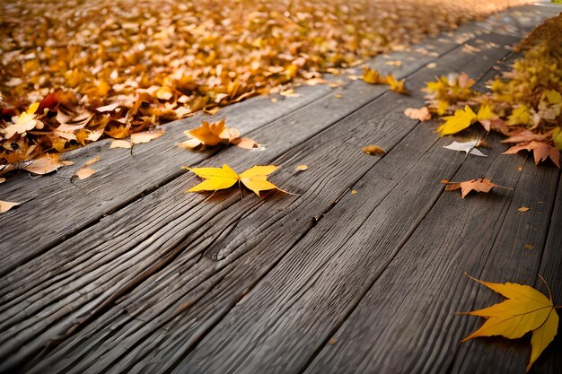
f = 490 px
I want the depth gap: how far behind the spot at (540,257) is the brown maple leaf @ (472,186) (cm)? Return JSON. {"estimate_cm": 12.4}
Report the point-to-point distance between the pale curled leaf @ (466,147) and the brown maple leaf @ (472,186). In cm, please. Return JSON. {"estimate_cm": 16.7}
In this picture, how far from the camera is the leaf on wooden plank @ (232,177) (cm)? Return JSON. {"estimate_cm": 77.2}
For my depth test, please say which of the spot at (267,310) and the pale curled leaf @ (466,147) is the farther object. Return JSON. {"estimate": "pale curled leaf @ (466,147)"}
Tell which is farther away: the spot at (189,285) or the spot at (267,157). Return JSON. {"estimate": "spot at (267,157)"}
